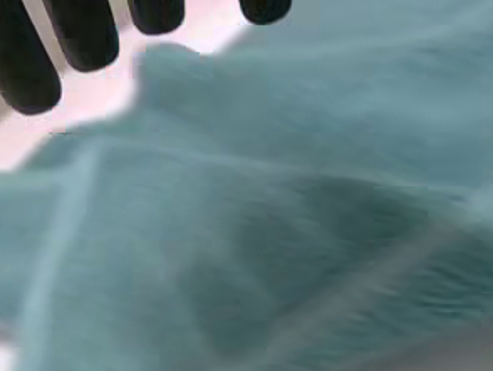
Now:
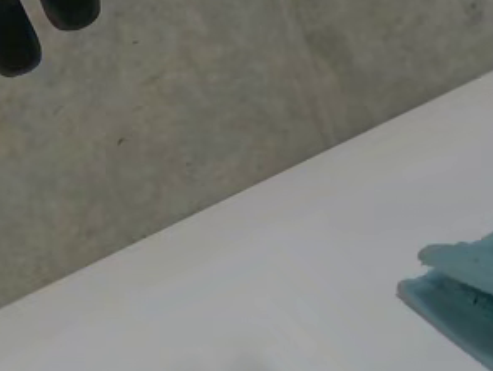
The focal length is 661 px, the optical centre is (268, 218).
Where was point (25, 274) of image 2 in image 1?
out of view
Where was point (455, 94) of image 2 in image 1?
out of view
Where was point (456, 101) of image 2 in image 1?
out of view
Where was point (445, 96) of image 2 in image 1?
out of view
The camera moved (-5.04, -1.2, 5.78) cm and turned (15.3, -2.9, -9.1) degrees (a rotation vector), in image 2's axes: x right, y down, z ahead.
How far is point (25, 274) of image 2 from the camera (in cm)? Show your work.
Match in image 1: out of view, so can't triangulate
Depth: about 65.2 cm
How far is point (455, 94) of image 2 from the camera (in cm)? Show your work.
Match in image 1: out of view, so can't triangulate
Depth: about 72.9 cm
